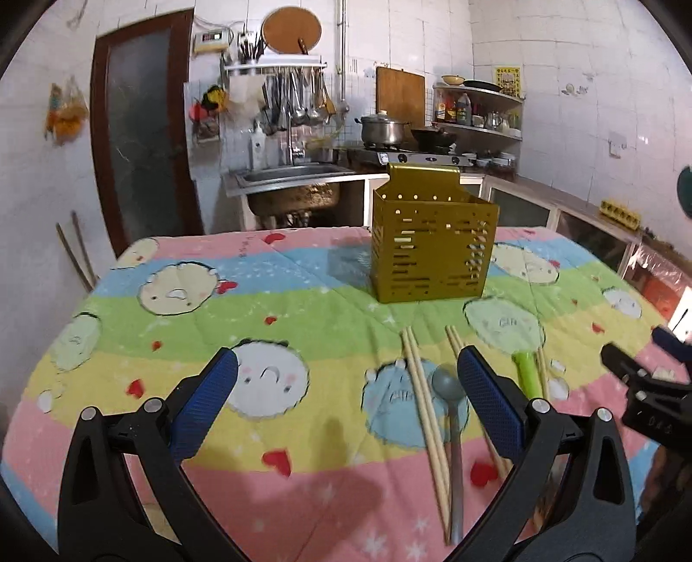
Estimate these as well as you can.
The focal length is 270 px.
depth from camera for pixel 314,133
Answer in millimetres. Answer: around 1430 mm
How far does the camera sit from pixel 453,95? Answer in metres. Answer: around 1.628 m
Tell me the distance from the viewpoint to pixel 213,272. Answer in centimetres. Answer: around 38.2 cm
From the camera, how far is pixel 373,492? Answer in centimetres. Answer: around 13.9 cm
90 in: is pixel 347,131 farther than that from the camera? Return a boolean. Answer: false
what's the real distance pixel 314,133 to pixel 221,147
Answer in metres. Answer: around 0.550 m
